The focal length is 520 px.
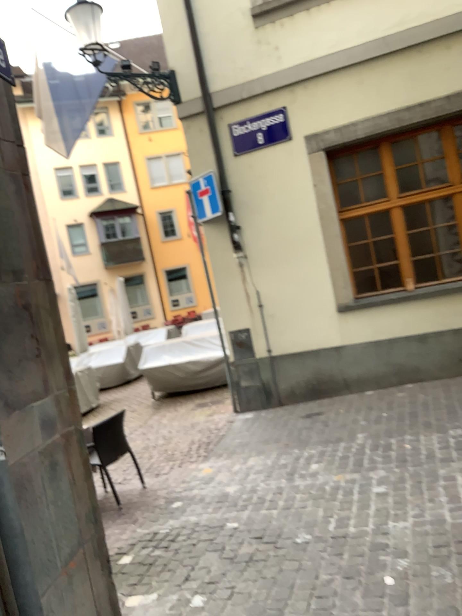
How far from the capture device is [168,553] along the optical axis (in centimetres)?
345

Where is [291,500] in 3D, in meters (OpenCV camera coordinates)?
(0.44, 1.43, 3.82)

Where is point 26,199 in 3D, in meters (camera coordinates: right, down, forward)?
(-0.96, -0.50, 2.43)

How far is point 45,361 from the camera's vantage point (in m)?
2.37

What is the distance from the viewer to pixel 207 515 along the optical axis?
393 cm

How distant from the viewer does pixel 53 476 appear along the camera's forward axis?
2.26 m

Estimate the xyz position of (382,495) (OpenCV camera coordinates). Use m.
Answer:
(1.03, 1.29, 3.54)

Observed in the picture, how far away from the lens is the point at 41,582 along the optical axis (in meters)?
2.03

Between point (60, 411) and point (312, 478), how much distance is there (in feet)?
7.98

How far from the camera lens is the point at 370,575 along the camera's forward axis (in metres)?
2.66

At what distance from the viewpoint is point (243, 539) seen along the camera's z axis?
338cm

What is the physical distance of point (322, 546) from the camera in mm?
3049

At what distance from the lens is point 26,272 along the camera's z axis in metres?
2.35

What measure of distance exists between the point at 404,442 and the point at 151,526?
2204 mm
